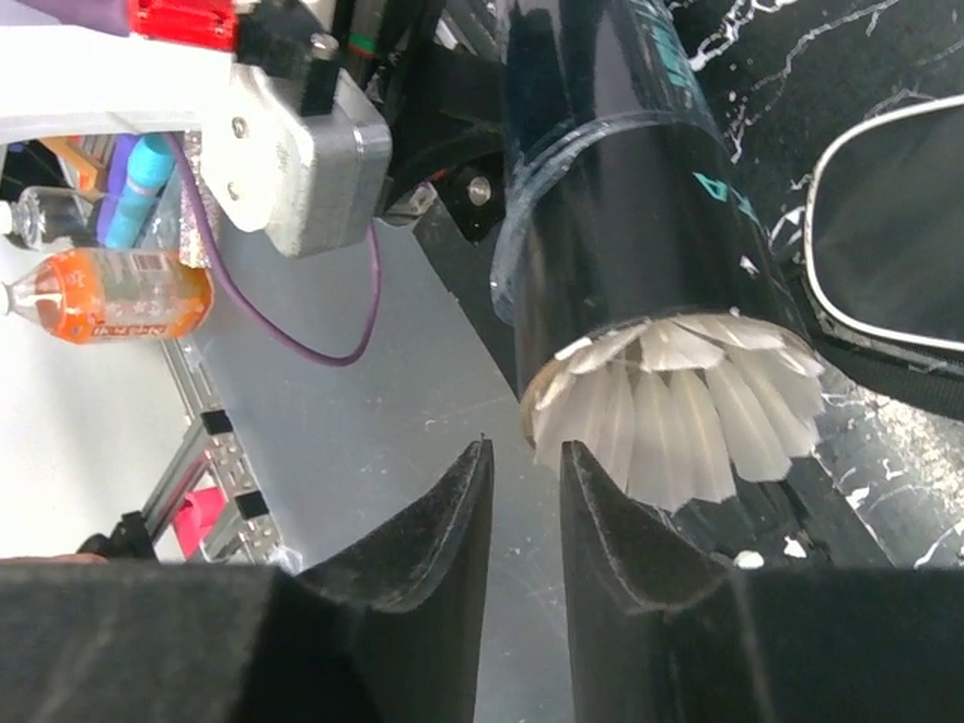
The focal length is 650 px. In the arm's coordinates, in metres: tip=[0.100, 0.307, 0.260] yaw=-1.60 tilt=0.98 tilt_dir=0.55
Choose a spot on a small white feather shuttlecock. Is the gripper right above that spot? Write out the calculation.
Small white feather shuttlecock: pixel (684, 395)
Where the gripper would land: (826, 373)
Offset right in the picture ≈ 0.026 m (measured in the arm's xy plane; from this camera angle, the point appears left of the landing spot)
Offset up in the picture ≈ 0.014 m (measured in the arm's xy plane; from this camera angle, the point appears below the landing spot)
Picture right, in the arm's axes = (cos(yaw), sin(yaw)) = (cos(-1.60), sin(-1.60)) = (-0.029, -1.000)
Picture up, in the arm's axes = (-sin(yaw), cos(yaw)) = (1.000, -0.029)
Move = offset right · picture right + offset up · picture up = 0.026 · (-0.029, -1.000) + 0.014 · (1.000, -0.029) = (0.013, -0.026) m
Goal = tip + move = (0.100, 0.307) + (0.013, -0.026) = (0.113, 0.281) m
Length of the move = √(0.013² + (-0.026)²) = 0.029 m
Lined up (within 0.02 m)? 0.029 ≥ 0.02, so no
